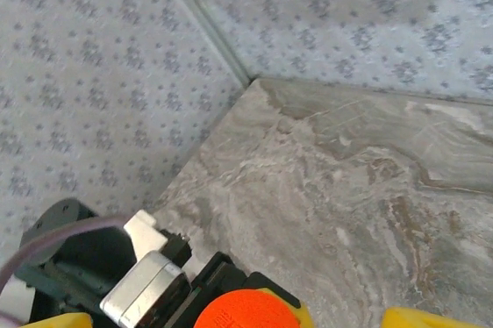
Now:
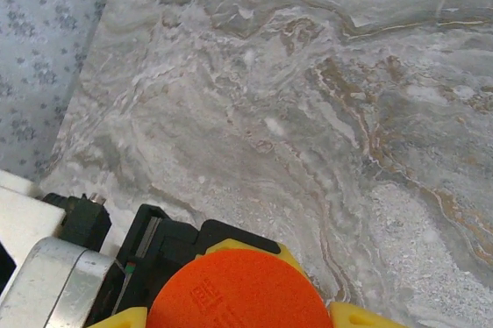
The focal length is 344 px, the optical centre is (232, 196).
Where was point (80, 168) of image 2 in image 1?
[177, 217]
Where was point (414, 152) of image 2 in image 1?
[454, 295]
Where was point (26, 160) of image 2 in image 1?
[138, 197]
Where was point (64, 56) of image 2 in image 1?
[193, 128]
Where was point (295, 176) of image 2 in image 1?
[348, 282]
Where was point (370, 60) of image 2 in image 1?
[435, 208]
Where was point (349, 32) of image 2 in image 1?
[424, 181]
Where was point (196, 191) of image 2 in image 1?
[264, 267]
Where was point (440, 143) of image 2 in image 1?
[479, 295]
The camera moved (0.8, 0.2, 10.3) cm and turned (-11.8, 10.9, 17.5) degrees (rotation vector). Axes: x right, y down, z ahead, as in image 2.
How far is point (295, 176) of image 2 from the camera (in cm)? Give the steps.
Match in image 1: (348, 282)
Lens distortion: small
Without the rotation = (348, 282) rotated by (11.8, -10.9, -17.5) degrees = (286, 182)
Parallax in x = 286 − 295 = -9 px, too small to triangulate
Estimated depth ≈ 37.8 cm
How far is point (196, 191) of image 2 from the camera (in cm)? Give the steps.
Match in image 1: (264, 267)
Lens distortion: small
Without the rotation = (264, 267) rotated by (11.8, -10.9, -17.5) degrees = (208, 193)
Parallax in x = 208 − 196 = 12 px
Pixels from centre = 208 − 232 = -24 px
Depth = (focal length × move right − pixels from centre × move ahead) ÷ parallax = (344 × 0.8 − (-24) × 10.3) ÷ 12 = (275.2 − (-247.2)) ÷ 12 = 522.4 ÷ 12 = 43.5 cm
